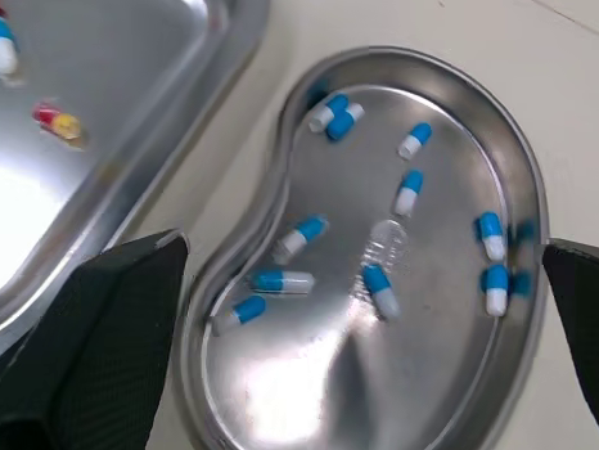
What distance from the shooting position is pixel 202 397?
0.162 meters

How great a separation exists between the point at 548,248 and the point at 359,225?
114 millimetres

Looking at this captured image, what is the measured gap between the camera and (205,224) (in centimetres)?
19.7

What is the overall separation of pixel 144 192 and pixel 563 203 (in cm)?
18.7

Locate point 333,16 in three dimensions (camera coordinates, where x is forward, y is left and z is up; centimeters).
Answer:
(24.3, -1.6, 10.3)

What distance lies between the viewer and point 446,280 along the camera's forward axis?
21.0 centimetres

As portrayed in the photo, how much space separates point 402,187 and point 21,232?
6.00 inches

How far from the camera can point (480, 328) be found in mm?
200

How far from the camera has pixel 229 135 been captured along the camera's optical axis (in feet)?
0.689

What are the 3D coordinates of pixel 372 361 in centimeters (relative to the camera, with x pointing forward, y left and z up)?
(19.2, -2.8, -5.3)

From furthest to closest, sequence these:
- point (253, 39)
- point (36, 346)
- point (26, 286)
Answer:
point (253, 39) > point (26, 286) > point (36, 346)

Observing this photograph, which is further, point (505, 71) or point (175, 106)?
point (505, 71)

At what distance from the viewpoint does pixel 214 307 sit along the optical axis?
0.568ft

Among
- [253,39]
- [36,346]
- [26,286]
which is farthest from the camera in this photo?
[253,39]

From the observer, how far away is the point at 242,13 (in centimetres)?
21.6

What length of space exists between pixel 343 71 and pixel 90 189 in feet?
0.377

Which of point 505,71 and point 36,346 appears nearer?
point 36,346

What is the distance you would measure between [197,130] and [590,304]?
0.528 ft

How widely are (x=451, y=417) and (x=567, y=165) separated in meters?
0.138

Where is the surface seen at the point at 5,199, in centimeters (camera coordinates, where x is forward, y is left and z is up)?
(19.4, 11.1, 1.0)

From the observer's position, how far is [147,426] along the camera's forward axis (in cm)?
7.9

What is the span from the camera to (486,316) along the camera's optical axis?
202mm

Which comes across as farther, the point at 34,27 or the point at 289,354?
the point at 34,27
